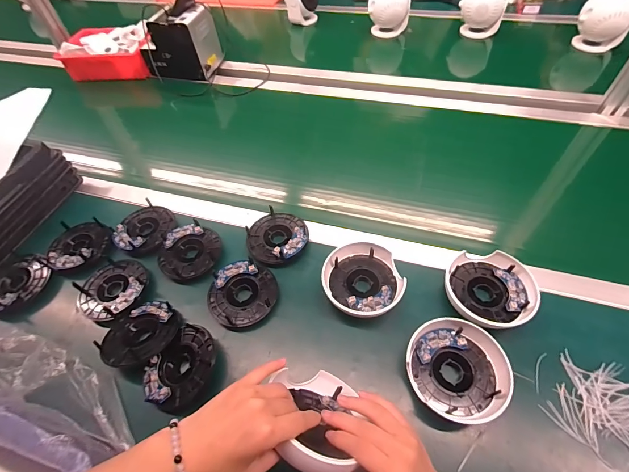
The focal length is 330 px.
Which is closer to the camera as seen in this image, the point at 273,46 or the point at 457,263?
the point at 457,263

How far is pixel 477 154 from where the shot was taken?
101.4cm

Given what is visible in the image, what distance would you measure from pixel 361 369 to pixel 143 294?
1.120 feet

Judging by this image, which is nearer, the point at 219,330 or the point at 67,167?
the point at 219,330

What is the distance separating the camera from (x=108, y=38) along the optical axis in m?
0.952

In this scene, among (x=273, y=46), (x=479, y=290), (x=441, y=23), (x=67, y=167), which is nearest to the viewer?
(x=479, y=290)

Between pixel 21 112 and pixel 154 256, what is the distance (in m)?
0.447

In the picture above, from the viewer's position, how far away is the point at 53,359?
41.9 cm

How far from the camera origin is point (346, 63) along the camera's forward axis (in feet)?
3.864

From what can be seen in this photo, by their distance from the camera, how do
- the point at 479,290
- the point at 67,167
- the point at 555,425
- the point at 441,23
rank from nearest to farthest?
the point at 555,425 < the point at 479,290 < the point at 67,167 < the point at 441,23

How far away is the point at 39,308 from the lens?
520mm

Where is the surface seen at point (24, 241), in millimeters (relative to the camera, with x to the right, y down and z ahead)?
(-523, 10, 588)

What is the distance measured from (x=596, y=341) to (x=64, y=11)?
2.531 metres

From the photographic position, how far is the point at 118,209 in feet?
2.272

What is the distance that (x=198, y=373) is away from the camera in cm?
41.2

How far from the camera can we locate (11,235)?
569mm

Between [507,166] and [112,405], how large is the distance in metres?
1.096

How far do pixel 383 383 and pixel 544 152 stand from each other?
852 millimetres

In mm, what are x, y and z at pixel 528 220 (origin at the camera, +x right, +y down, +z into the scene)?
(667, -47, 1015)

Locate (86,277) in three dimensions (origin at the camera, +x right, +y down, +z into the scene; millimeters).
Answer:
(-374, 67, 532)

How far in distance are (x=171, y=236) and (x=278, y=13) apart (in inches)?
55.05

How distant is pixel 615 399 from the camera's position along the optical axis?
15.31 inches

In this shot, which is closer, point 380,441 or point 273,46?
point 380,441
